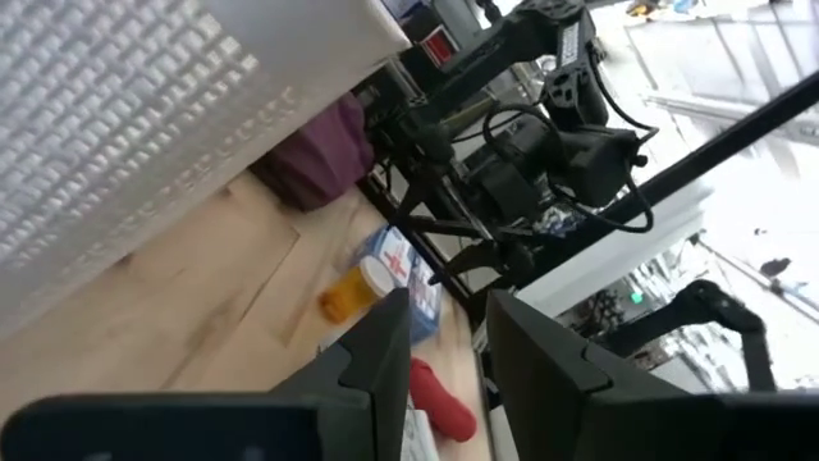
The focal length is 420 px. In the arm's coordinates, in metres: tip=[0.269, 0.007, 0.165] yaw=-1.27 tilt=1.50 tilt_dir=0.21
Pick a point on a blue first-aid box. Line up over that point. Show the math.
Blue first-aid box: at (385, 245)
Spot straight below the gripper: below the picture
Error right in the picture ≈ 0.111 m
Error up in the picture ≈ 0.375 m
Picture right, in the arm's axes = (cos(yaw), sin(yaw)) = (cos(-1.27), sin(-1.27)) = (0.296, -0.955)
Picture up, in the arm's axes = (-sin(yaw), cos(yaw)) = (0.955, 0.296)
Move = error right × picture right + error up × picture up = 0.111 × (0.296, -0.955) + 0.375 × (0.955, 0.296) = (0.391, 0.005) m
Target = tip + move = (0.269, 0.007) + (0.391, 0.005) = (0.660, 0.012) m
Length of the move = √(0.391² + 0.005²) = 0.391 m
Lined up already (within 0.02 m)? 0.391 ≥ 0.02, so no
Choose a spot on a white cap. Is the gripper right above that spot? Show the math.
White cap: at (376, 274)
Spot straight below the gripper: below the picture
Error right in the picture ≈ 0.087 m
Error up in the picture ≈ 0.256 m
Picture right, in the arm's axes = (cos(yaw), sin(yaw)) = (cos(-1.27), sin(-1.27)) = (0.296, -0.955)
Picture up, in the arm's axes = (-sin(yaw), cos(yaw)) = (0.955, 0.296)
Move = error right × picture right + error up × picture up = 0.087 × (0.296, -0.955) + 0.256 × (0.955, 0.296) = (0.270, -0.007) m
Target = tip + move = (0.269, 0.007) + (0.270, -0.007) = (0.539, 0.000) m
Length of the move = √(0.270² + (-0.007)²) = 0.270 m
Lined up (within 0.02 m)? 0.270 ≥ 0.02, so no
